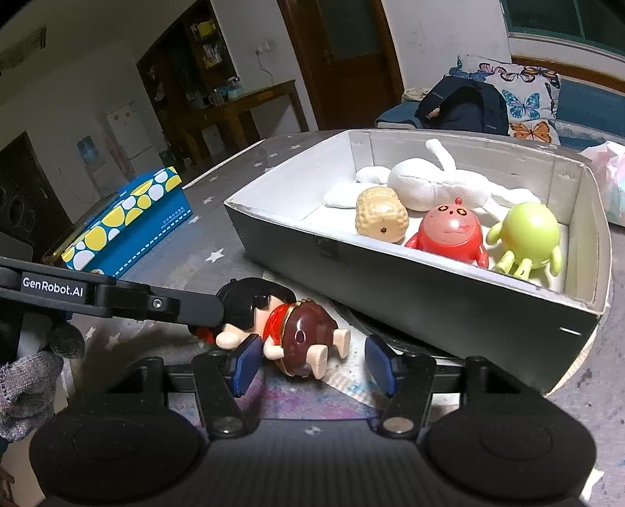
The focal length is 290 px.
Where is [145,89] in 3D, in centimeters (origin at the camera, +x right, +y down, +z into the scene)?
(-263.3, -287.5, 334.3)

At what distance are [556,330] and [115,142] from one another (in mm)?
4626

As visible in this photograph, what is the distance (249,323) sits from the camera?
161 millimetres

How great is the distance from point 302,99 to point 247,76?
0.710 metres

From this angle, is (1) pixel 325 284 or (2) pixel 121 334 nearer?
(1) pixel 325 284

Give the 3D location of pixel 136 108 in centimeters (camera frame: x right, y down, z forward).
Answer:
(-265.5, -246.3, 327.4)

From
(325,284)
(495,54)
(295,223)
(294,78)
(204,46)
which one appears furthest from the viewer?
(204,46)

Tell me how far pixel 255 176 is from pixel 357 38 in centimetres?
215.2

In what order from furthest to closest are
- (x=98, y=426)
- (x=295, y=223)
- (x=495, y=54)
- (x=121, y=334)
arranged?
1. (x=495, y=54)
2. (x=121, y=334)
3. (x=295, y=223)
4. (x=98, y=426)

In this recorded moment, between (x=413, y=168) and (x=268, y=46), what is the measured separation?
8.654ft

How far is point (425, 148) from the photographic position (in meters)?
0.273

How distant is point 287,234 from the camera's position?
194mm

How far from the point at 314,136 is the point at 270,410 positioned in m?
0.614

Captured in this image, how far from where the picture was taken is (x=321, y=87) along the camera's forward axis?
2136 millimetres

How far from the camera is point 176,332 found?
0.247 m

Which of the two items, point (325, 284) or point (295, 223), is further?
point (325, 284)

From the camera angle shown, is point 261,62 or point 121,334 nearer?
point 121,334

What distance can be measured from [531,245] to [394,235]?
11.1cm

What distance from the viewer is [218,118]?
1.966 m

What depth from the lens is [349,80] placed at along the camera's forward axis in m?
2.064

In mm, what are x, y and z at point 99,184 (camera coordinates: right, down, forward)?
(-3216, -1321, 3362)

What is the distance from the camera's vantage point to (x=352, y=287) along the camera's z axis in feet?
0.599

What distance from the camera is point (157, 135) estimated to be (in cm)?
368.4
